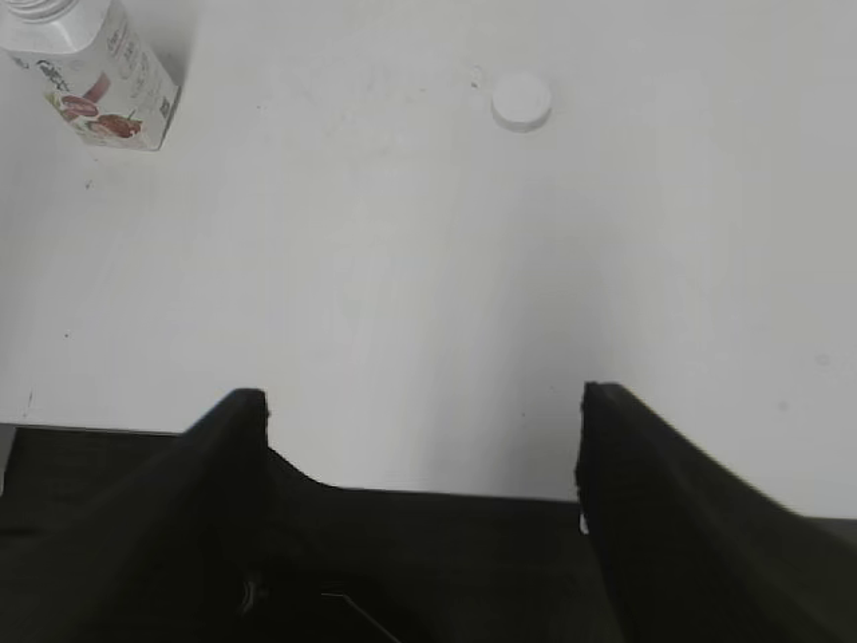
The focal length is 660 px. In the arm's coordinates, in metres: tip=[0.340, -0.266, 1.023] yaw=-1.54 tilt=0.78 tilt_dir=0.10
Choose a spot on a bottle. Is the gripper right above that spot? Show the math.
Bottle: pixel (99, 74)
Where the gripper would land: (451, 502)
Offset right in the picture ≈ -0.200 m
Offset up in the picture ≈ 0.240 m
Picture right, in the arm's axes = (cos(yaw), sin(yaw)) = (cos(-1.54), sin(-1.54)) = (0.031, -1.000)
Picture up, in the arm's axes = (-sin(yaw), cos(yaw)) = (1.000, 0.031)
Move = offset right × picture right + offset up × picture up = -0.200 × (0.031, -1.000) + 0.240 × (1.000, 0.031) = (0.234, 0.207) m
Goal = tip + move = (0.340, -0.266) + (0.234, 0.207) = (0.574, -0.059) m
Distance to move = √(0.234² + 0.207²) = 0.312 m
Lined up (within 0.02 m)? 0.312 ≥ 0.02, so no
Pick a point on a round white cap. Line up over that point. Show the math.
Round white cap: pixel (522, 94)
Where the gripper would land: (451, 502)
Offset right in the picture ≈ 0.054 m
Offset up in the picture ≈ 0.263 m
Picture right, in the arm's axes = (cos(yaw), sin(yaw)) = (cos(-1.54), sin(-1.54)) = (0.031, -1.000)
Picture up, in the arm's axes = (-sin(yaw), cos(yaw)) = (1.000, 0.031)
Move = offset right × picture right + offset up × picture up = 0.054 × (0.031, -1.000) + 0.263 × (1.000, 0.031) = (0.265, -0.046) m
Goal = tip + move = (0.340, -0.266) + (0.265, -0.046) = (0.605, -0.312) m
Distance to move = √(0.265² + (-0.046)²) = 0.269 m
Lined up to begin with (within 0.02 m)? 0.269 ≥ 0.02, so no
